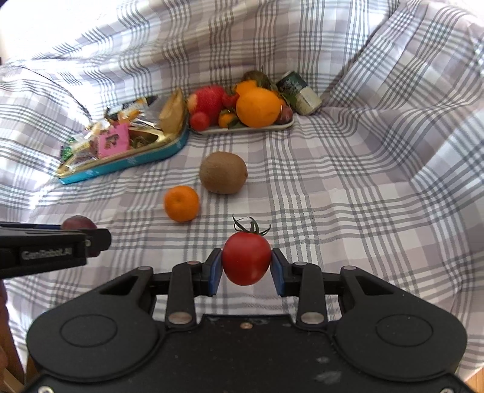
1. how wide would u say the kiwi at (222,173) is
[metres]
0.058 metres
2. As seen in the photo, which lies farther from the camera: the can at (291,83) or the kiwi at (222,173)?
the can
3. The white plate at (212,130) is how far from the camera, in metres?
0.380 metres
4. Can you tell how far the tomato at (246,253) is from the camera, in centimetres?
12.7 centimetres
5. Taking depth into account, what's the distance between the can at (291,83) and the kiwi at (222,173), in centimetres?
27.6 centimetres
